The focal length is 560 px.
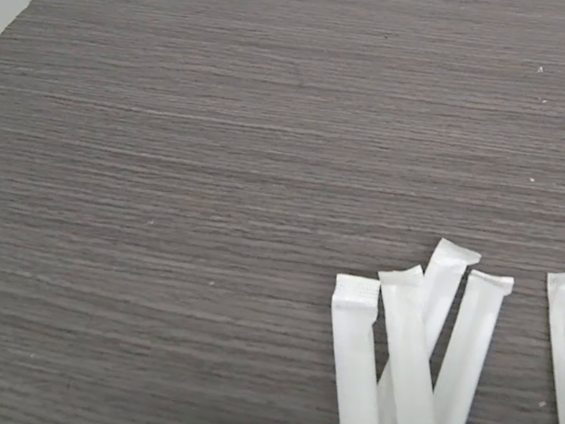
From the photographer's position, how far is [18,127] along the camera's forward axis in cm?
27.6

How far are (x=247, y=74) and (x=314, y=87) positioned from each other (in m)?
0.035

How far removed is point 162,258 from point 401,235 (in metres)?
0.090

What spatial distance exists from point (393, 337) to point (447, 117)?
0.111m

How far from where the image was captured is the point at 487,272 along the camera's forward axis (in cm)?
19.5

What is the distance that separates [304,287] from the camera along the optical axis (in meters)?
0.200

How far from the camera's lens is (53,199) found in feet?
0.795

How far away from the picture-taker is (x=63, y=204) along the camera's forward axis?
0.240 m

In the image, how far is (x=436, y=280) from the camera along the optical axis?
0.191 metres

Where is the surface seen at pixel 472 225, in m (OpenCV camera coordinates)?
(0.075, 0.005, 0.209)

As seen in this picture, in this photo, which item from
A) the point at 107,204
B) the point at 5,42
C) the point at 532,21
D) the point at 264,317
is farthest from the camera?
the point at 5,42

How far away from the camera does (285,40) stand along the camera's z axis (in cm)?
29.9

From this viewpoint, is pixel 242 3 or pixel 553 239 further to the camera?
pixel 242 3

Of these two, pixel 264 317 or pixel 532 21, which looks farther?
pixel 532 21

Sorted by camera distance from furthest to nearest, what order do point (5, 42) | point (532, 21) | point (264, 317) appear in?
point (5, 42)
point (532, 21)
point (264, 317)

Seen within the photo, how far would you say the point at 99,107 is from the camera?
0.911 feet

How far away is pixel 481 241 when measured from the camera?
0.669 ft

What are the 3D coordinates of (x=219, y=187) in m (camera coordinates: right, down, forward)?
(-0.024, -0.010, 0.236)

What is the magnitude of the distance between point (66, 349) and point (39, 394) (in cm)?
1.5

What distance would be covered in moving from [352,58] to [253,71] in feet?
0.166

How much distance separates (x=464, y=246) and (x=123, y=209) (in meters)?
0.135

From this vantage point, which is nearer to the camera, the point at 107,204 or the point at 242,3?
the point at 107,204

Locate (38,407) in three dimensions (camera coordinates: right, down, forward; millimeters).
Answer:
(-73, 56, 186)
